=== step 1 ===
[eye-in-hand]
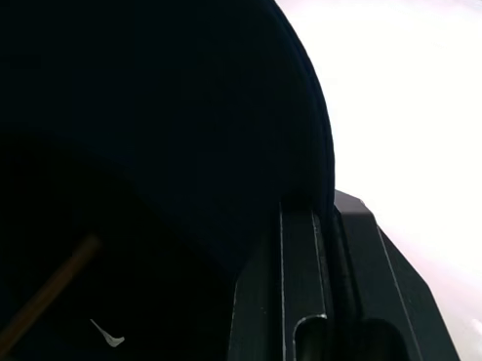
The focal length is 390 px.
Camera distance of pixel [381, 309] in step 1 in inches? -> 2.4
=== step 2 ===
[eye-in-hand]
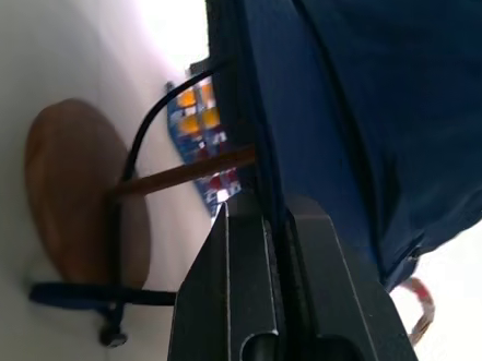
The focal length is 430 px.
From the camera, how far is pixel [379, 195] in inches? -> 7.7
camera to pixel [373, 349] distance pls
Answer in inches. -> 2.3
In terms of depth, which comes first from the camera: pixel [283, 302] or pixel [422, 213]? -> pixel [283, 302]
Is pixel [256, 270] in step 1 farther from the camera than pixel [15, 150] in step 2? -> nope
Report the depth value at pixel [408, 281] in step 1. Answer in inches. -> 2.6
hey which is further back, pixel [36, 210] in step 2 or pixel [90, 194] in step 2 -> pixel [90, 194] in step 2
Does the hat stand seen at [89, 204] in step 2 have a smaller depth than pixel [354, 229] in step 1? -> nope
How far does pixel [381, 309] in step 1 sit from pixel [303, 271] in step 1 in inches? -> 0.5
